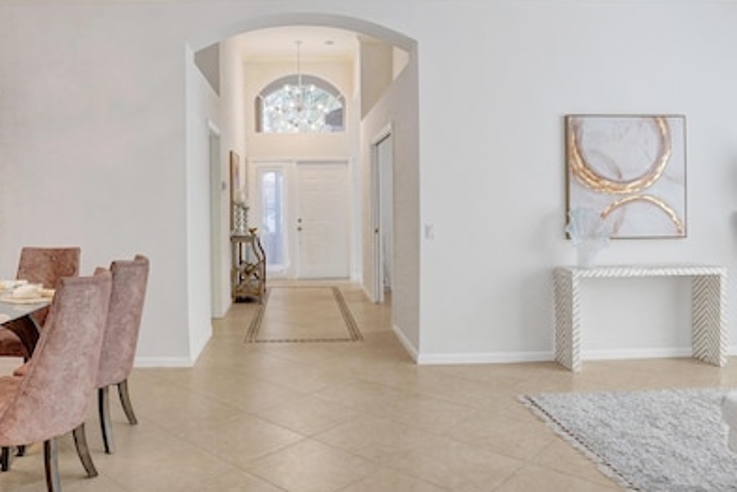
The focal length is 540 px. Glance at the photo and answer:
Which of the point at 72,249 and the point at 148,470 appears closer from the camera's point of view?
the point at 148,470

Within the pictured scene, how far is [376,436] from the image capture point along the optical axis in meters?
3.13

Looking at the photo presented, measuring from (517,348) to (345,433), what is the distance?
2018 millimetres

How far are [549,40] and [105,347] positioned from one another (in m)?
4.00

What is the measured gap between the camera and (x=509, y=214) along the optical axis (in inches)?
180

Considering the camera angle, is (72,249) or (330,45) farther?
(330,45)

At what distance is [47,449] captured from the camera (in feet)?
7.03

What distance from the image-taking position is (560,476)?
278 cm

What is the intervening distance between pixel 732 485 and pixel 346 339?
10.3 feet

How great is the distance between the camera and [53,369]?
206cm

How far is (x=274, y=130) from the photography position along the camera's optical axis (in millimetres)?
9079

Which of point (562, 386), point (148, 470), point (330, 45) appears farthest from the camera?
point (330, 45)

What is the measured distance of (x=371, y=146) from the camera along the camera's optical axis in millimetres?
7027

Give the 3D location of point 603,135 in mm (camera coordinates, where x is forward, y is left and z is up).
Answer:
(4609, -1860, 904)

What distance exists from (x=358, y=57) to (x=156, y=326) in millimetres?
5456

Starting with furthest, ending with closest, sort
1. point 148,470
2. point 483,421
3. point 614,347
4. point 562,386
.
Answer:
point 614,347, point 562,386, point 483,421, point 148,470

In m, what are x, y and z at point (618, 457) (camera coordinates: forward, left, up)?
(2.97, -1.22, -1.05)

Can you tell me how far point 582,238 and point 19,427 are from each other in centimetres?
400

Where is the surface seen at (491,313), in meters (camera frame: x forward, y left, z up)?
(4.61, -0.96, -0.53)

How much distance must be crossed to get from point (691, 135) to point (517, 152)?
1.44 m

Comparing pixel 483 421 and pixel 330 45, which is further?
pixel 330 45

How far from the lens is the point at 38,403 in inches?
80.6

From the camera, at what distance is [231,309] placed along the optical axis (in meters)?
6.56
